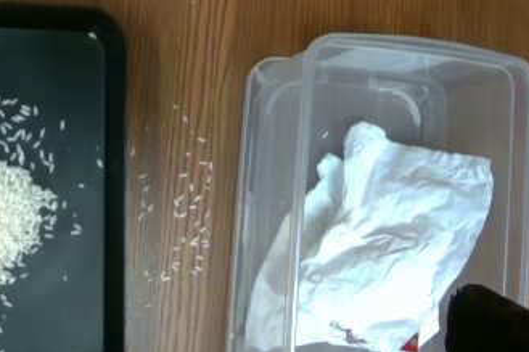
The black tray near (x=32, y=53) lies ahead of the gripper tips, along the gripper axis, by 11.3in.
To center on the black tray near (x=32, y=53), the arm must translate left.
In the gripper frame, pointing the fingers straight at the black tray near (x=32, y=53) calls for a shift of 4.7in left and 1.9in down.
